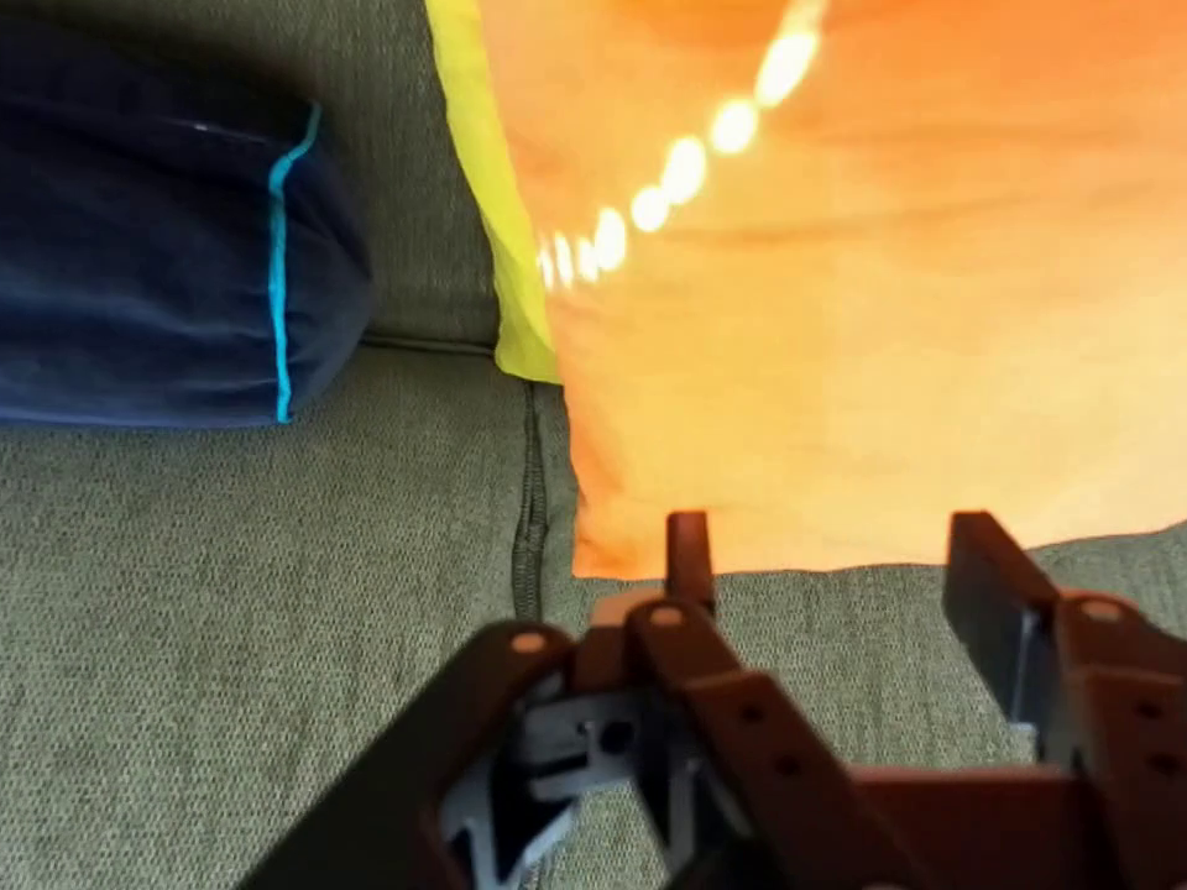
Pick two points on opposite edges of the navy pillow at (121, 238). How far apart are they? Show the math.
Physical span ≈ 16.4 cm
Edges: (121, 51), (121, 424)
Span in the image = 424 - 51 = 373 px
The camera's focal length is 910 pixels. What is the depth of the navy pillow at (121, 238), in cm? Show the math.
Depth = focal length · physical span / span in the image = 910 · 16.4 / 373 = 40.0 cm
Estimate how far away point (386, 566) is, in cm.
48.1
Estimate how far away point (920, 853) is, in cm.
8.4
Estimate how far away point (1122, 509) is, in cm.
42.0
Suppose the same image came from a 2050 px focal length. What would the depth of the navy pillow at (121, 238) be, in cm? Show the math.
Depth = focal length · physical span / span in the image = 2050 · 16.4 / 373 = 90.1 cm
